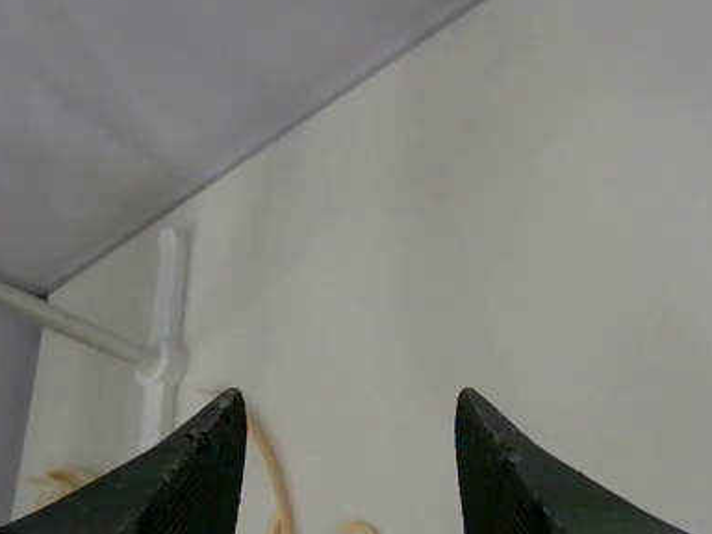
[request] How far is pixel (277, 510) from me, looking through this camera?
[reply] 62.2 cm
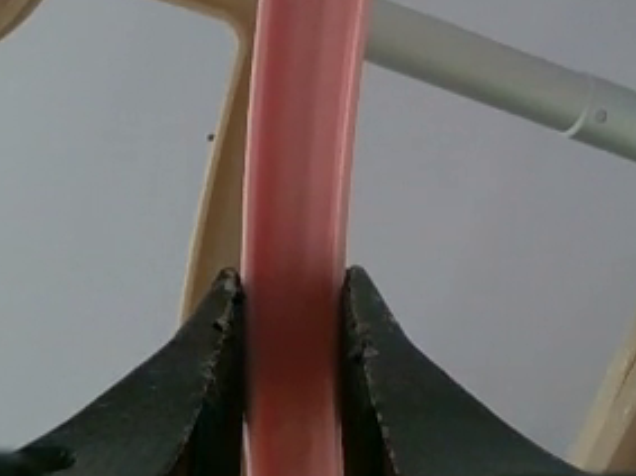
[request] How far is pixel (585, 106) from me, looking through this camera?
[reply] 28.6 cm
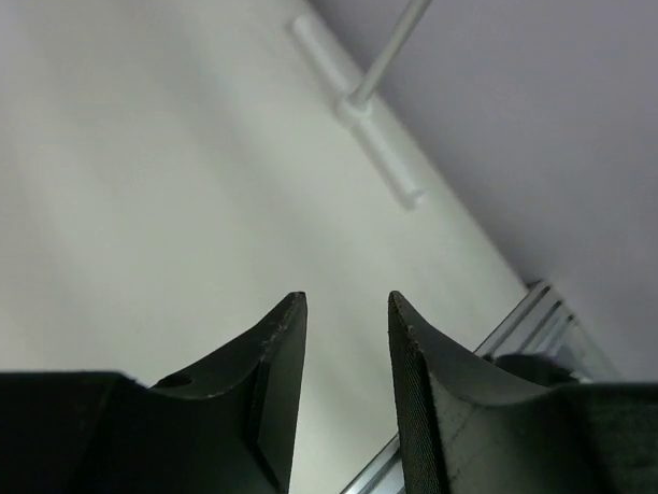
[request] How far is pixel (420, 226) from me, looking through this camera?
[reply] 62.6 cm
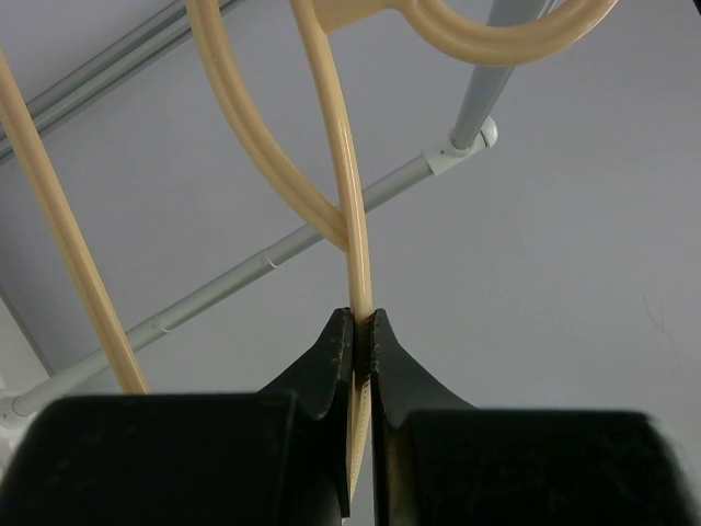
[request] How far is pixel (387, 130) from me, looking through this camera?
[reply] 54.0 cm
